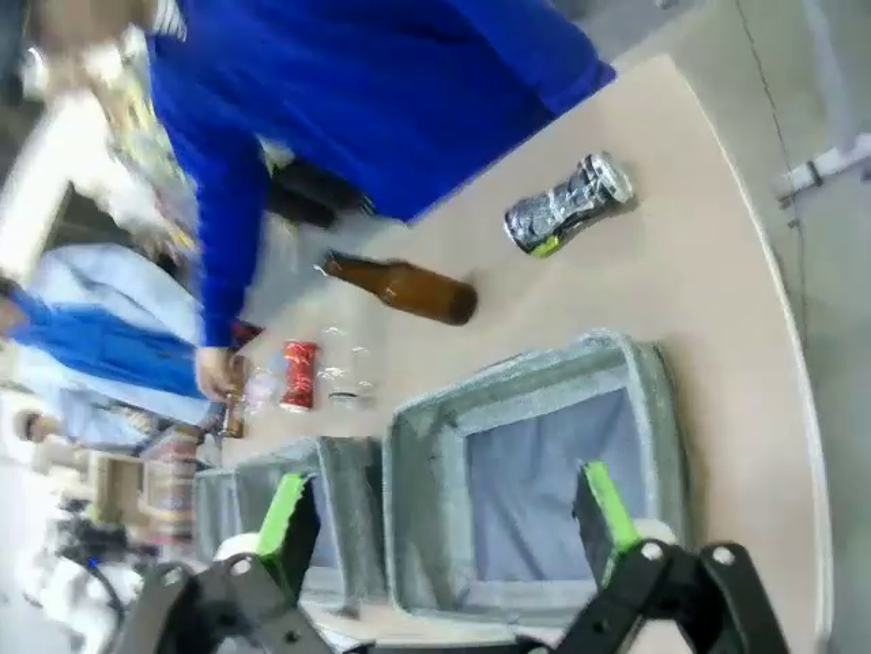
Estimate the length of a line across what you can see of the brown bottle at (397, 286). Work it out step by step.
Actual span ≈ 4.8 cm
Edge pixels: (391, 305), (406, 263)
Span in the image = √((406 - 391)² + (305 - 263)²) = 45 px
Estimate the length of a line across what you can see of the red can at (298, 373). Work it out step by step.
Actual span ≈ 12.1 cm
Edge pixels: (296, 410), (301, 343)
Span in the image = √((301 - 296)² + (410 - 343)²) = 67 px
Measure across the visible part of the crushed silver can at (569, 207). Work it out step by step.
Actual span ≈ 5.0 cm
Edge pixels: (555, 186), (583, 228)
Span in the image = √((583 - 555)² + (228 - 186)²) = 50 px
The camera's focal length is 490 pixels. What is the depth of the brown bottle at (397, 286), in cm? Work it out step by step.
Depth = focal length · actual span / span in the image = 490 · 4.8 / 45 = 52.3 cm
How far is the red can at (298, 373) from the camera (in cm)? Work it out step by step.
Depth = focal length · actual span / span in the image = 490 · 12.1 / 67 = 88.5 cm
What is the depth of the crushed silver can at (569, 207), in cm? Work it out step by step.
Depth = focal length · actual span / span in the image = 490 · 5.0 / 50 = 49.0 cm
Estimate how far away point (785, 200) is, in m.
1.04
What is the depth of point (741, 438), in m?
0.33
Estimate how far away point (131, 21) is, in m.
0.42
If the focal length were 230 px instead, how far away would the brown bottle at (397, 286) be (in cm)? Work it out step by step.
Depth = focal length · actual span / span in the image = 230 · 4.8 / 45 = 24.5 cm
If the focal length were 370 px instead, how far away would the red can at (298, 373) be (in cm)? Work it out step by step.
Depth = focal length · actual span / span in the image = 370 · 12.1 / 67 = 66.8 cm
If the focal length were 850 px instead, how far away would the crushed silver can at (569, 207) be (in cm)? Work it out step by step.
Depth = focal length · actual span / span in the image = 850 · 5.0 / 50 = 85.0 cm
